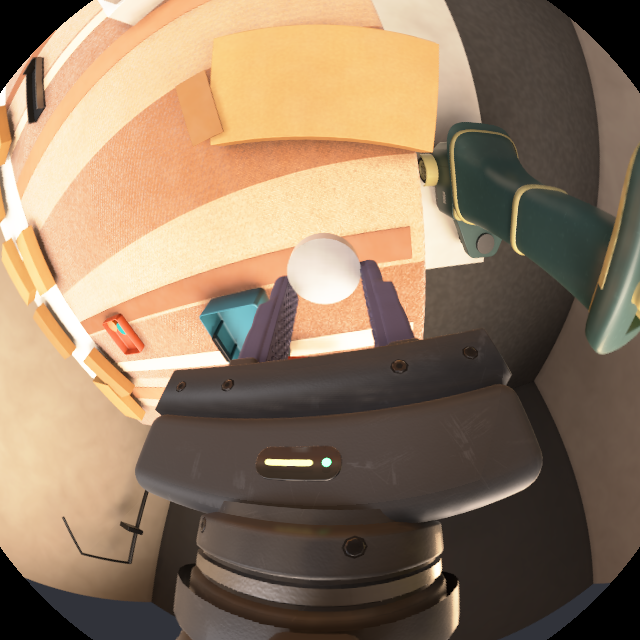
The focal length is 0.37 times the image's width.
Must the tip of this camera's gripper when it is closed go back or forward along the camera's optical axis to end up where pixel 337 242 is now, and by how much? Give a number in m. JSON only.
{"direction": "back", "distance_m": 0.025}

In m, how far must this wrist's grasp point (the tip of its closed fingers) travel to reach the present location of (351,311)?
0.32

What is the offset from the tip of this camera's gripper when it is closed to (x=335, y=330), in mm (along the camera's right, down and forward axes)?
(28, 47, 346)

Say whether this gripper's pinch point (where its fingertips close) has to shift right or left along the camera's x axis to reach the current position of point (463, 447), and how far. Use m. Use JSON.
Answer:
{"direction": "right", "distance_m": 0.024}

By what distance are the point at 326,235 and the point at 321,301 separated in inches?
1.68

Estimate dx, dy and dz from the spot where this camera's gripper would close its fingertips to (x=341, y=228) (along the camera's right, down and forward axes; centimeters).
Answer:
(3.0, -12.3, 21.1)

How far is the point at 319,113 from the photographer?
0.21 meters

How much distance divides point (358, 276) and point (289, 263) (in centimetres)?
4.2

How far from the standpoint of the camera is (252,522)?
3.0cm

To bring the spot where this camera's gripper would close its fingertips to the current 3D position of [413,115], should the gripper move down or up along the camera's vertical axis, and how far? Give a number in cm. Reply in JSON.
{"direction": "up", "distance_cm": 23.5}

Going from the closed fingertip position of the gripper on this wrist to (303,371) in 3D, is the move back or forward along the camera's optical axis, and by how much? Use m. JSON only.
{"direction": "back", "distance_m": 0.085}

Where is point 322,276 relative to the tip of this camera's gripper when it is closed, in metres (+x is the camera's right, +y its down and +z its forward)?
(-0.003, -0.001, -0.011)

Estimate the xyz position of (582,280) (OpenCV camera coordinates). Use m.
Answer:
(0.541, -0.081, 0.263)

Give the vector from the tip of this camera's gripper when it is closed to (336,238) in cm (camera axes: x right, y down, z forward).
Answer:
(0.4, -2.1, -2.3)

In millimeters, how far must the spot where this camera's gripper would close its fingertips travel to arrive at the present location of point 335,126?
228

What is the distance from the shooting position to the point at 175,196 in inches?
12.66

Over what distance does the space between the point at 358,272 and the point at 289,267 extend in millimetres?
41

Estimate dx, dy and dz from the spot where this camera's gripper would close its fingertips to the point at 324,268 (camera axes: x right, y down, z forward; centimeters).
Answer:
(-0.2, -0.5, -1.4)

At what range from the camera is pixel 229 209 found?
0.34 m

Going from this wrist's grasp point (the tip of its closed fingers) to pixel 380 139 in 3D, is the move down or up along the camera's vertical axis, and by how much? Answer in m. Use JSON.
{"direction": "up", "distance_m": 0.203}
